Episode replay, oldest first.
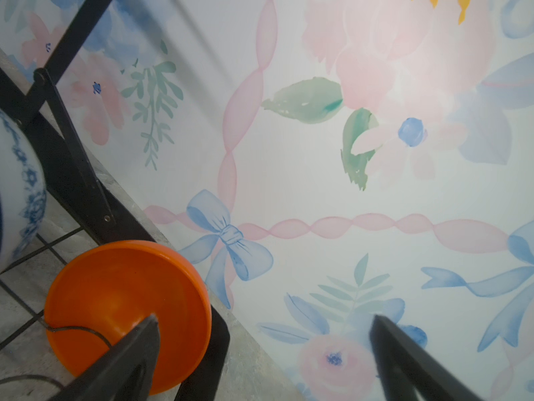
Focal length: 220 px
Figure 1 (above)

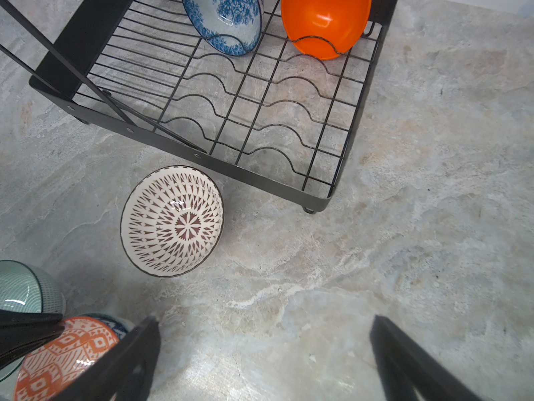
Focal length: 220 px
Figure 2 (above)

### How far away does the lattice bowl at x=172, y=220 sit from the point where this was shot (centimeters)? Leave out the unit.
28.5

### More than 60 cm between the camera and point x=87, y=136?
No

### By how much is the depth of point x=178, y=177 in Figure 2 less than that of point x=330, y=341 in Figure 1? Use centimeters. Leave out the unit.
8.2

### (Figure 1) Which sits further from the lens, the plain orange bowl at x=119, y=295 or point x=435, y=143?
point x=435, y=143

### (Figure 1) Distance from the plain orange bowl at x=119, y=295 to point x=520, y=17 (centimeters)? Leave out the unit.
43.0

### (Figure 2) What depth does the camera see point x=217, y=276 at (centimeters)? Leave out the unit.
27.8

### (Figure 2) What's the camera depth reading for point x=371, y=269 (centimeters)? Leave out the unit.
26.5

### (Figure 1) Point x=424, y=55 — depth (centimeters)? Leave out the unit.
23.4

